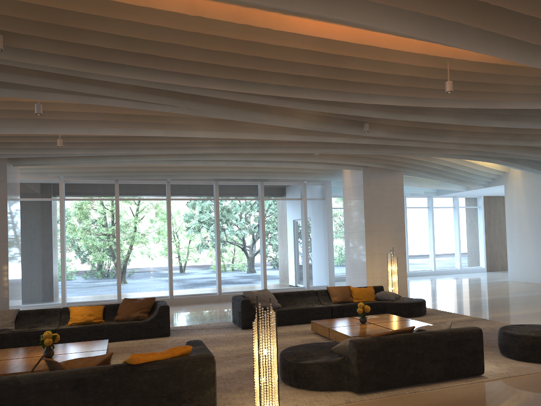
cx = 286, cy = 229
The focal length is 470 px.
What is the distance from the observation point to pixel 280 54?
5.36m

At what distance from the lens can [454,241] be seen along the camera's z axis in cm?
2126

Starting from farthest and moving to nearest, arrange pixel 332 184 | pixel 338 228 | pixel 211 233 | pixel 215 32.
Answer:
pixel 338 228 → pixel 332 184 → pixel 211 233 → pixel 215 32

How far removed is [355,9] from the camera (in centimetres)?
398

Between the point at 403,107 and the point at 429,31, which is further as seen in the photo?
the point at 403,107

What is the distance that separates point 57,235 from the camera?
1248cm

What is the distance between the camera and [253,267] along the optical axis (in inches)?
559

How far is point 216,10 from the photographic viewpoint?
471 centimetres

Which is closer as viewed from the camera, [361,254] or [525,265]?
[361,254]

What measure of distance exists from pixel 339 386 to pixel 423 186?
526 inches

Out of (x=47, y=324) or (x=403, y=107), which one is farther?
(x=47, y=324)

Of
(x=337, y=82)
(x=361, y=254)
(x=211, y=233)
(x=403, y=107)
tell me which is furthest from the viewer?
(x=211, y=233)

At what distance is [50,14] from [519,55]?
4.75 metres

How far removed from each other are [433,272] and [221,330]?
13.9 metres

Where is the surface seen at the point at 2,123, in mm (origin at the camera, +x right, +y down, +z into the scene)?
(-4370, -1629, 7200)

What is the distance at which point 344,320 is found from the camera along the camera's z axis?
8.36 metres

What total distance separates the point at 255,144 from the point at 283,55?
13.1 feet

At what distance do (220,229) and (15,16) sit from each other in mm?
9905

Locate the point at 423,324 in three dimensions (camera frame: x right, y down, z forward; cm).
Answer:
(226, 156, 770)

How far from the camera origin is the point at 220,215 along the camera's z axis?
13916 mm

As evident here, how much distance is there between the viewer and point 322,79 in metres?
5.95

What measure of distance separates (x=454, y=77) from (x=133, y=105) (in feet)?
14.1

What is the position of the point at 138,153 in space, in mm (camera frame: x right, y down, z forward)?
(-2959, -1522, 9330)
